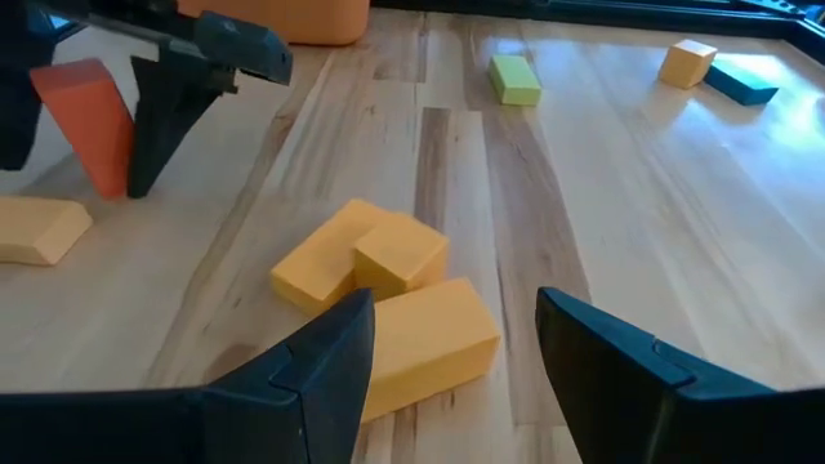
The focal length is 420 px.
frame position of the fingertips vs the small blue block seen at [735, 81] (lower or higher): lower
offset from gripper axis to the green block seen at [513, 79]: 6 cm right / 5 cm up
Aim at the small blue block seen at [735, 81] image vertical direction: up
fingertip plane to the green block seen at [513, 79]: 25 cm
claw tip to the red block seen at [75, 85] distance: 21 cm
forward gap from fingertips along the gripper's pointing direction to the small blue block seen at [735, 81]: 29 cm
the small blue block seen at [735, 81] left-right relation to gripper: right
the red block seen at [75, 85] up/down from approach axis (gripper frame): 5 cm up
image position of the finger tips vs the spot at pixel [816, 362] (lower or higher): higher
